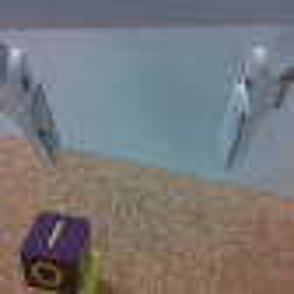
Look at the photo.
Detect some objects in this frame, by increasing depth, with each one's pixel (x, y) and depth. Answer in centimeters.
1. purple cube: [57, 250]; 22.1 cm
2. yellow-green block: [89, 285]; 24.4 cm

